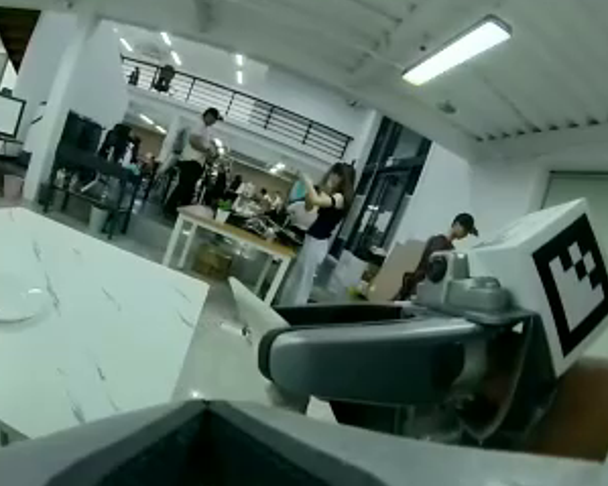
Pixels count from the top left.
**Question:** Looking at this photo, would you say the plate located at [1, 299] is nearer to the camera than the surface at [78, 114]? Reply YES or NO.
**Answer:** YES.

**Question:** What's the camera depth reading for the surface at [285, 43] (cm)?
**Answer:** 334 centimetres.

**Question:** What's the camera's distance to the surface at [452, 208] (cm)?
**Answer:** 433 centimetres.

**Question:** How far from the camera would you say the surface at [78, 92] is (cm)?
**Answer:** 331 centimetres.

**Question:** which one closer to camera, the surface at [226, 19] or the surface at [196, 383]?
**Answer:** The surface at [196, 383].

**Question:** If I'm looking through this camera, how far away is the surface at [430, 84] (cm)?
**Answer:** 328 centimetres.

